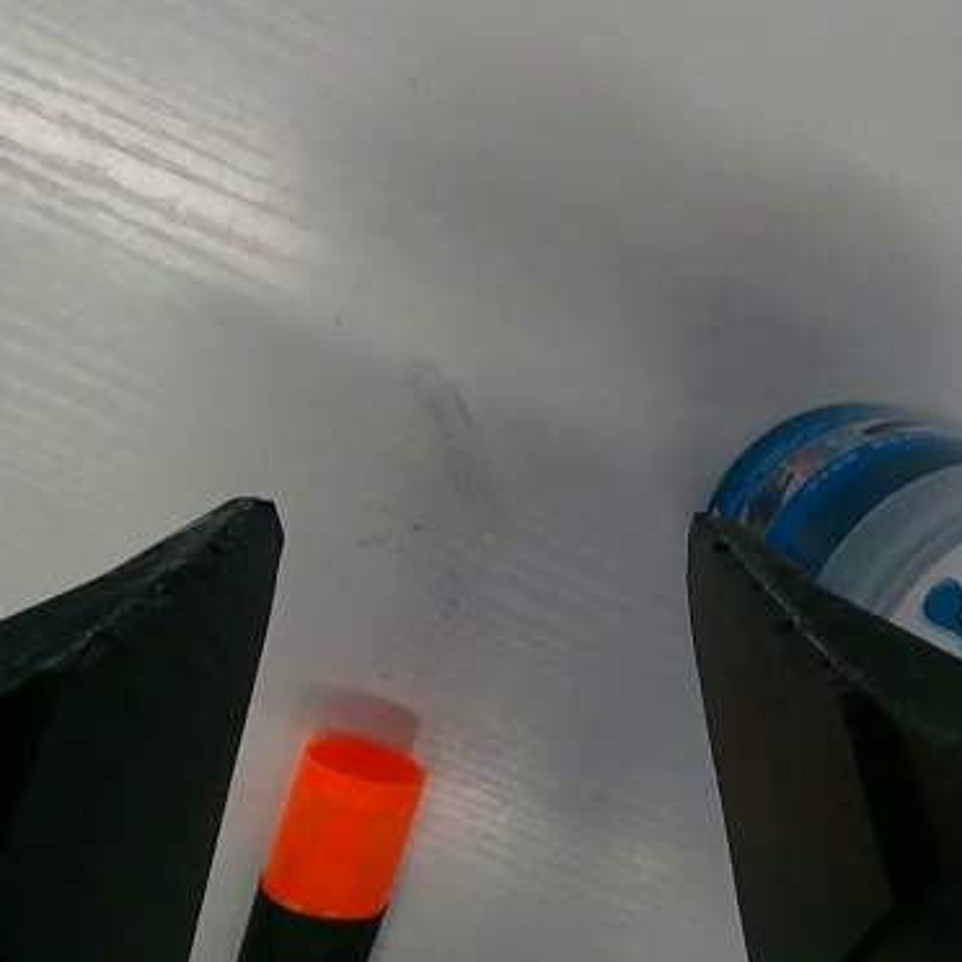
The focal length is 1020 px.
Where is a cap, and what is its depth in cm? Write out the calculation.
Pixel: (352, 797)
Endpoints: (317, 915), (373, 740)
Span in pixels = sqrt((373 - 317)^2 + (915 - 740)^2) = 184 px
Physical span ≈ 3.6 cm
Distance from the camera = focal length * physical span / span in pixels = 1020 * 3.6 / 184 = 20.0 cm
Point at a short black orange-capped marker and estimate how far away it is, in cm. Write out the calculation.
Pixel: (337, 859)
Endpoints: (264, 872), (384, 912)
Span in pixels = sqrt((384 - 264)^2 + (912 - 872)^2) = 126 px
Physical span ≈ 2.6 cm
Distance from the camera = focal length * physical span / span in pixels = 1020 * 2.6 / 126 = 21.0 cm
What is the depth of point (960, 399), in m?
0.220
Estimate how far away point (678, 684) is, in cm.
22.4
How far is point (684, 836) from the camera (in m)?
0.231
